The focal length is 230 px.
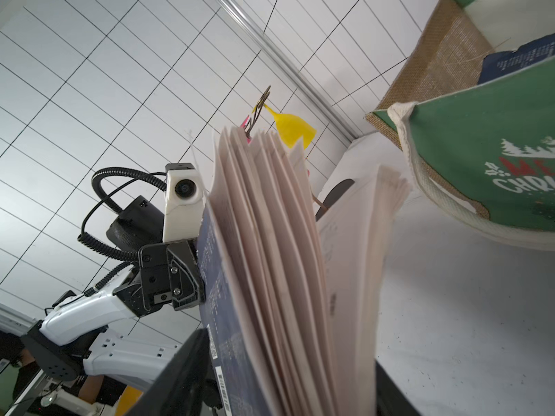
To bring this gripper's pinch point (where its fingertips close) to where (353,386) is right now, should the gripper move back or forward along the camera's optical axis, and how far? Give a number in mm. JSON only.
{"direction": "back", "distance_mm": 36}

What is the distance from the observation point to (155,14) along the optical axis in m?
0.678

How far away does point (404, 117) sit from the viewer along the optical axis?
0.217 meters

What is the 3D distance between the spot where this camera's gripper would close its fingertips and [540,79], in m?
0.196

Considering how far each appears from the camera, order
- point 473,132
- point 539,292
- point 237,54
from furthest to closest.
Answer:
point 237,54 → point 539,292 → point 473,132

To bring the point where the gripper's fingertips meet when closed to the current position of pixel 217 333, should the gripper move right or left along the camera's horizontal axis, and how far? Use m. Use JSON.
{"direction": "left", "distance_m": 0.019}

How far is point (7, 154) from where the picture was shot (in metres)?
0.576

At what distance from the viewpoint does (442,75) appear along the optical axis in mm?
287

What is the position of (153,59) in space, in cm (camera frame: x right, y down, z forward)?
(-36.9, -41.0, 68.1)

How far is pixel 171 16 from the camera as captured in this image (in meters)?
0.693

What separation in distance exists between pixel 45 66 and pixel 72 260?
1.588 ft

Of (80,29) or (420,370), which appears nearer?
(420,370)

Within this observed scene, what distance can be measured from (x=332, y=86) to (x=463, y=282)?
26.22 inches

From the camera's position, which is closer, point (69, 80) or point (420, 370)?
point (420, 370)

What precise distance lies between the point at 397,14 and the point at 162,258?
61.6 centimetres

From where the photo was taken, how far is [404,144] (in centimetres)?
23.2

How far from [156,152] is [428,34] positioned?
2.249 feet

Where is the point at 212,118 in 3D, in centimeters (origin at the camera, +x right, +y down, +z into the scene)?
(-21.1, -26.9, 74.8)

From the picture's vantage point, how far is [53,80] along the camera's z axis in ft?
1.971

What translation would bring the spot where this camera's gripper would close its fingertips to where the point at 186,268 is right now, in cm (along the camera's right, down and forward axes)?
(-9.3, 0.7, 14.2)

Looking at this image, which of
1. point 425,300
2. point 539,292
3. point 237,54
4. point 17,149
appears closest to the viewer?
point 539,292

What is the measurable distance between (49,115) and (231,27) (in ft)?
1.894

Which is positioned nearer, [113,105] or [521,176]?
[521,176]

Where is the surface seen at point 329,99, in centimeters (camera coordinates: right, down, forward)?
(18.5, -36.1, 83.7)

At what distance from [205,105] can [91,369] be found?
66.8 centimetres

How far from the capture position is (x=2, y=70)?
0.565 m

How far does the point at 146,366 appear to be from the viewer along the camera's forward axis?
1.408 ft
